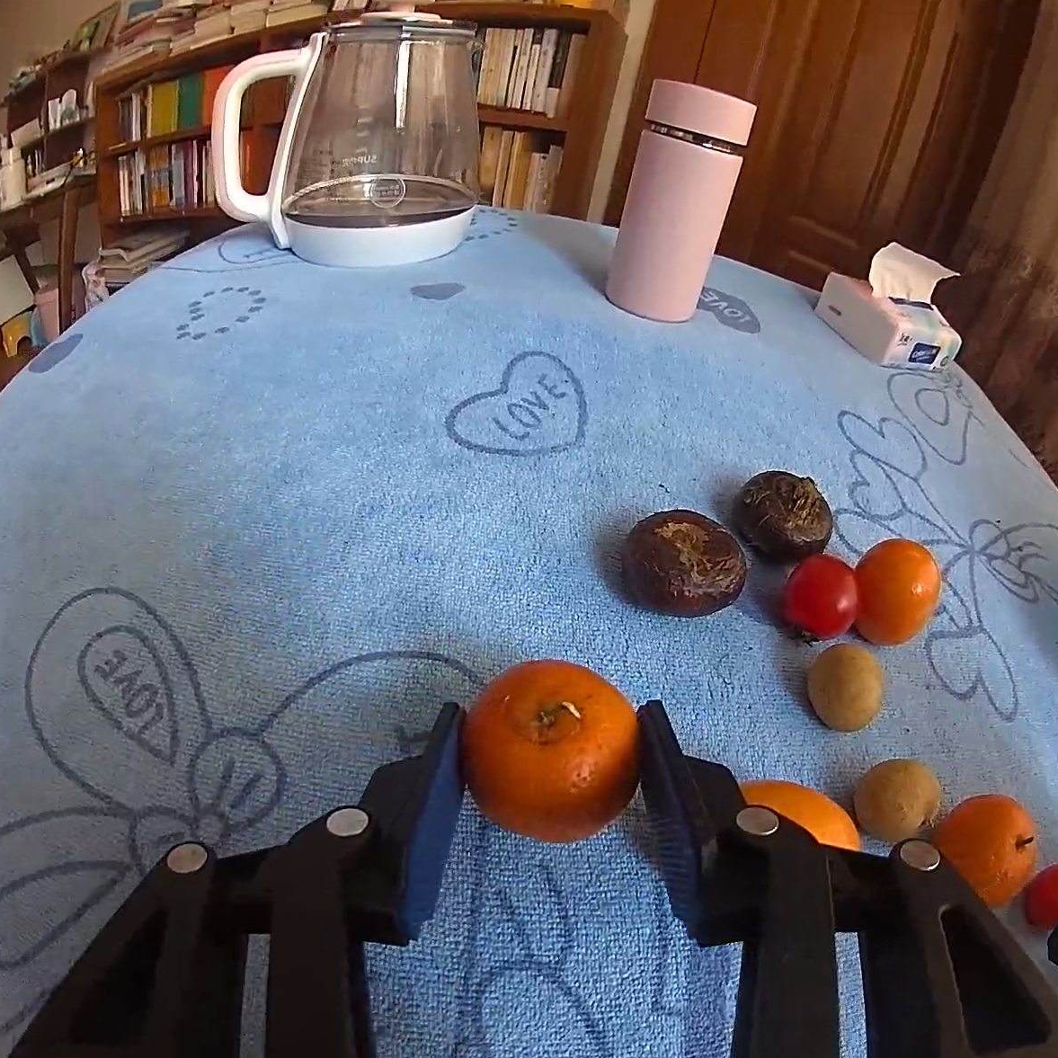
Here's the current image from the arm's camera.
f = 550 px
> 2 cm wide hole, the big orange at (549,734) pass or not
no
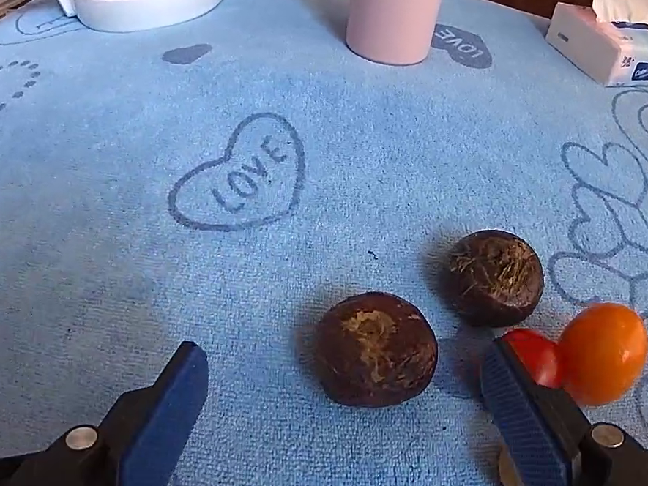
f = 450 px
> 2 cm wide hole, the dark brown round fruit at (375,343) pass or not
no
